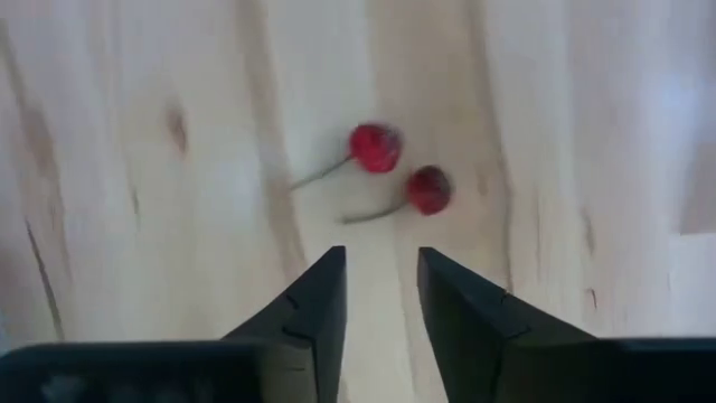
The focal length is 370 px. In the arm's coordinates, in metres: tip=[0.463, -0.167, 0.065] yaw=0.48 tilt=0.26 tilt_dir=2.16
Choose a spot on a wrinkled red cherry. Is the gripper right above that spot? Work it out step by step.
Wrinkled red cherry: pixel (374, 141)
Where the gripper would land: (383, 223)
Error right in the picture ≈ -0.004 m
Error up in the picture ≈ 0.037 m
Picture right, in the arm's axes = (cos(yaw), sin(yaw)) = (cos(0.48), sin(0.48)) = (0.887, 0.462)
Picture up, in the arm's axes = (-sin(yaw), cos(yaw)) = (-0.462, 0.887)
Move = error right · picture right + error up · picture up = -0.004 · (0.887, 0.462) + 0.037 · (-0.462, 0.887) = (-0.021, 0.031) m
New position = tip + move = (0.463, -0.167) + (-0.021, 0.031) = (0.442, -0.136) m
Length of the move = √((-0.021)² + 0.031²) = 0.037 m
Lined up (within 0.02 m)? 0.037 ≥ 0.02, so no
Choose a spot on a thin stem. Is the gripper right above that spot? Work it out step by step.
Thin stem: pixel (339, 163)
Where the gripper would land: (383, 223)
Error right in the picture ≈ -0.020 m
Error up in the picture ≈ 0.029 m
Picture right, in the arm's axes = (cos(yaw), sin(yaw)) = (cos(0.48), sin(0.48)) = (0.887, 0.462)
Picture up, in the arm's axes = (-sin(yaw), cos(yaw)) = (-0.462, 0.887)
Move = error right · picture right + error up · picture up = -0.020 · (0.887, 0.462) + 0.029 · (-0.462, 0.887) = (-0.031, 0.016) m
New position = tip + move = (0.463, -0.167) + (-0.031, 0.016) = (0.432, -0.151) m
Length of the move = √((-0.031)² + 0.016²) = 0.035 m
Lined up (within 0.02 m)? 0.035 ≥ 0.02, so no
